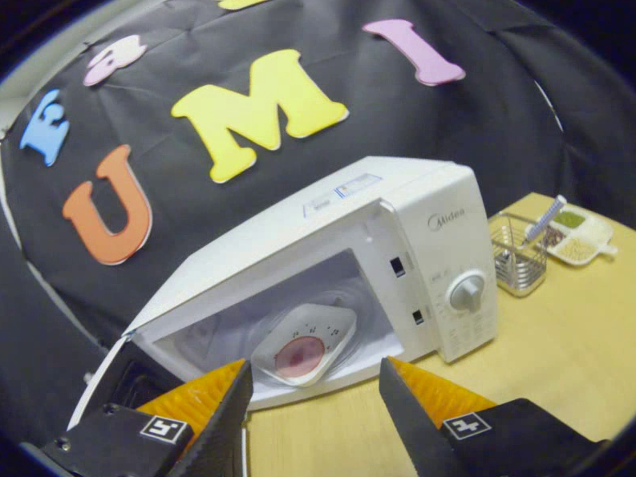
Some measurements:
Q: What's the distance to point (436, 368) from the camera position?
A: Approximately 26.9 centimeters
Q: Okay, how far behind point (439, 186) does point (495, 318) sit?
A: Approximately 5.5 centimeters
Q: Work out how far point (431, 261) is from the camera's viewpoint.
A: Approximately 20.0 centimeters
Q: How far does the camera sit from point (371, 444)?
A: Approximately 19.8 centimeters
Q: What's the range from the camera to point (483, 220)?
A: Approximately 19.0 centimeters
Q: Tell me if point (129, 224) is beyond 90 centimeters from the camera. Answer yes or no.
A: No
Q: Determine the distance from point (371, 444) to point (495, 318).
A: Approximately 22.6 centimeters
